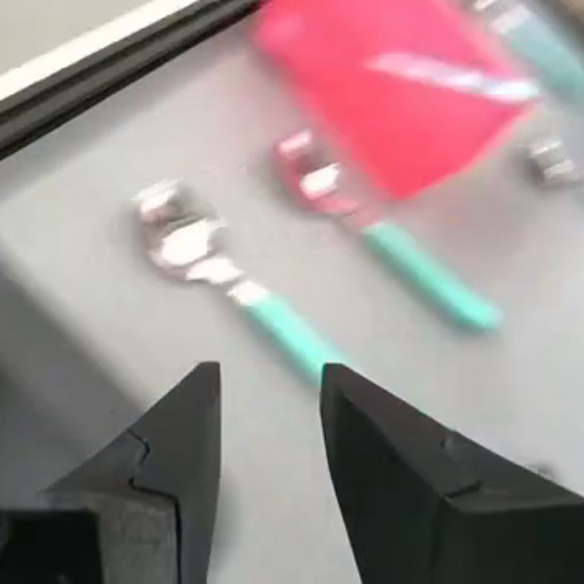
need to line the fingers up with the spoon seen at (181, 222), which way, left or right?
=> Left.
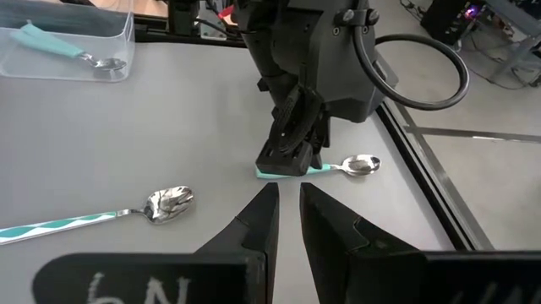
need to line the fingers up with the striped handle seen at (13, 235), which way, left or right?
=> Left.
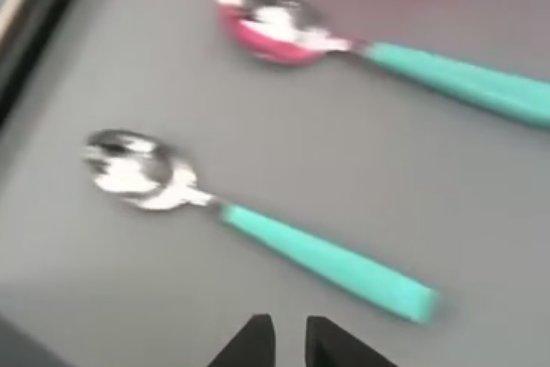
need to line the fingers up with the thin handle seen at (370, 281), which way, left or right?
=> Right.
